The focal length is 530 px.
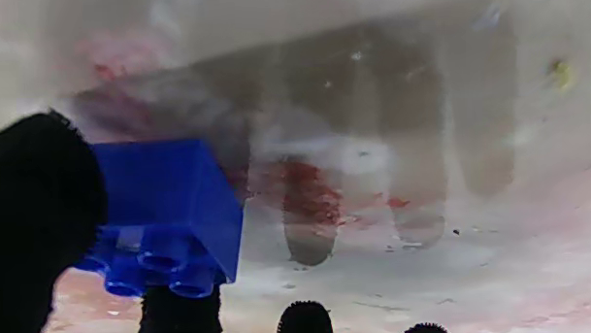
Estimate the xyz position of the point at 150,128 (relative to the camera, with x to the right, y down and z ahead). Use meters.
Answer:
(-0.030, -0.008, 0.111)

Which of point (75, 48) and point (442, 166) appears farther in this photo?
point (442, 166)

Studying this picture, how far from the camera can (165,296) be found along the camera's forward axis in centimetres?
12.8

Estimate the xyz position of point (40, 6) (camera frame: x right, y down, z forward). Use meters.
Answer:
(-0.040, -0.025, 0.085)

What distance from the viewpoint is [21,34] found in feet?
0.296

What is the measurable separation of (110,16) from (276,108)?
1.33 inches

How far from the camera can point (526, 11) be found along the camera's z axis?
0.084m

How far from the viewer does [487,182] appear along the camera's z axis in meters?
0.124

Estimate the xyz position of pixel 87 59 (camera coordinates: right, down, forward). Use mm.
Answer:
(-37, -18, 95)

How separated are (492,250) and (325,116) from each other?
80 mm

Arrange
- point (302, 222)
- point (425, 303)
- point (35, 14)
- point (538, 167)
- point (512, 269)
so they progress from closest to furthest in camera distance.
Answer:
point (35, 14), point (538, 167), point (302, 222), point (512, 269), point (425, 303)

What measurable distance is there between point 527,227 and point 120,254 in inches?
4.11

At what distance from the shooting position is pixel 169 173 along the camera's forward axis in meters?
0.108

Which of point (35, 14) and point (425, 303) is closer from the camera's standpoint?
point (35, 14)

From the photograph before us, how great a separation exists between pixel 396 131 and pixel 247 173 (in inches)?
1.38

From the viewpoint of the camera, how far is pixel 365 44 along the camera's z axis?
0.296ft

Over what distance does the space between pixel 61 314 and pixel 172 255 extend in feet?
0.481

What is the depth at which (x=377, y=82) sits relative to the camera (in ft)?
0.320

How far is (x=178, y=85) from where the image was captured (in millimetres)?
100

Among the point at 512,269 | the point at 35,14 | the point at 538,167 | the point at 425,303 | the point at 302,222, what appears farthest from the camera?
the point at 425,303

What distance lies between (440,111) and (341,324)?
143 millimetres

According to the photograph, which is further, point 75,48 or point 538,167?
point 538,167

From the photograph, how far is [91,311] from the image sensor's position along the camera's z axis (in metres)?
0.218
